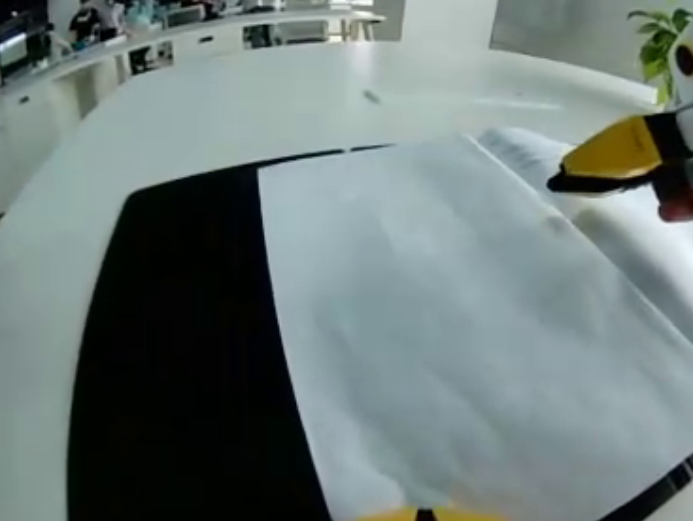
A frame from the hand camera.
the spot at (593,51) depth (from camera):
222.9 cm.
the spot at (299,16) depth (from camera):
215.2 cm.
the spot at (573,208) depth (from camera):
23.9 cm.
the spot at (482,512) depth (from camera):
10.5 cm.
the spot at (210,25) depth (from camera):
206.9 cm.
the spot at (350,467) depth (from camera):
12.3 cm.
